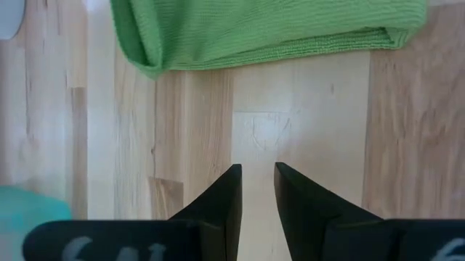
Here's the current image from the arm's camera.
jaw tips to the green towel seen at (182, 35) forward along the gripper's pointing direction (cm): 9.0
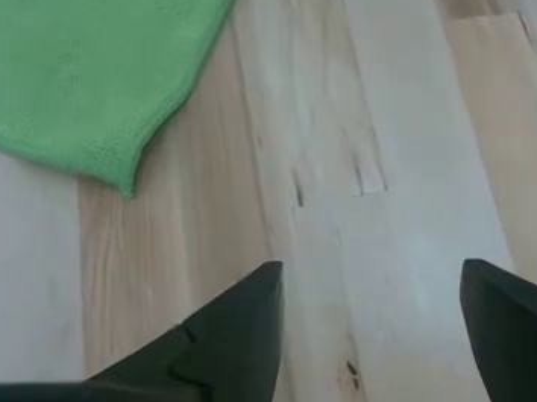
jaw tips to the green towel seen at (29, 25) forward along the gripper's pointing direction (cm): 14.7
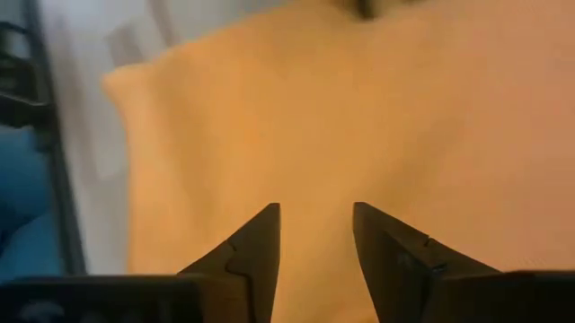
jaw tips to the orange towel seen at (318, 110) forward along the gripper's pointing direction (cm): 6.6
